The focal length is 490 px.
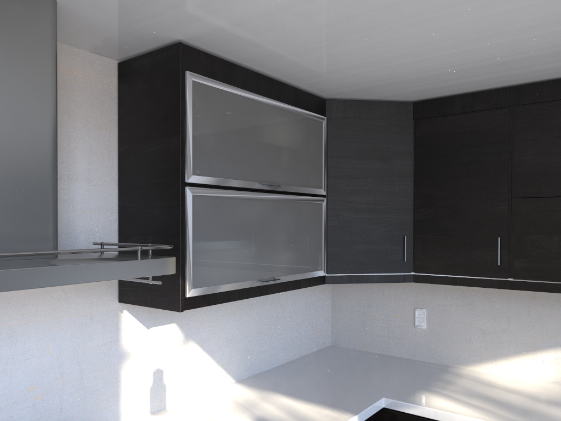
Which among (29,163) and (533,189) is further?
(533,189)

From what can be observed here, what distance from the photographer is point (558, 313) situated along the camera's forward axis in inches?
92.2

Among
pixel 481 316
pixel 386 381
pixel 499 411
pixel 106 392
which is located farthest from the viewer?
pixel 481 316

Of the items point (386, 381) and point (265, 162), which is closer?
point (265, 162)

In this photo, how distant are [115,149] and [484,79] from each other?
61.7 inches

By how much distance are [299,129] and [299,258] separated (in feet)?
1.91

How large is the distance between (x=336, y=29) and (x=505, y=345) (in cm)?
183

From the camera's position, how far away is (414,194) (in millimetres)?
2438

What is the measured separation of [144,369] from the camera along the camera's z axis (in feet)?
6.37

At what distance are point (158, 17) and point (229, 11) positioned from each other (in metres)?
0.22

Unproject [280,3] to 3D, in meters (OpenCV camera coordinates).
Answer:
(0.00, -0.61, 1.37)

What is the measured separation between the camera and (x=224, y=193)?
5.89 ft

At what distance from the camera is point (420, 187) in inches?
95.2

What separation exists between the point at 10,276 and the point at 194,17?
905 millimetres

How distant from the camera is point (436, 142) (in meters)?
2.37

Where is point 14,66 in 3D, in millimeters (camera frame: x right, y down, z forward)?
(-691, -394, 1261)

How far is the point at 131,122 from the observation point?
179 centimetres

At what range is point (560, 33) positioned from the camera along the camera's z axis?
1.59 meters

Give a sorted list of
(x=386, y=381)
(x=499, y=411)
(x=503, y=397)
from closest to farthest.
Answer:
(x=499, y=411), (x=503, y=397), (x=386, y=381)

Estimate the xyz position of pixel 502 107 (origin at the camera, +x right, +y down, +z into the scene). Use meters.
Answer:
(1.00, -0.50, 2.19)

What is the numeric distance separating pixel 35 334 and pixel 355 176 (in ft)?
5.06

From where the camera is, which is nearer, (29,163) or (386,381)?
(29,163)

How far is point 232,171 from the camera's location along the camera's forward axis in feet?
6.03
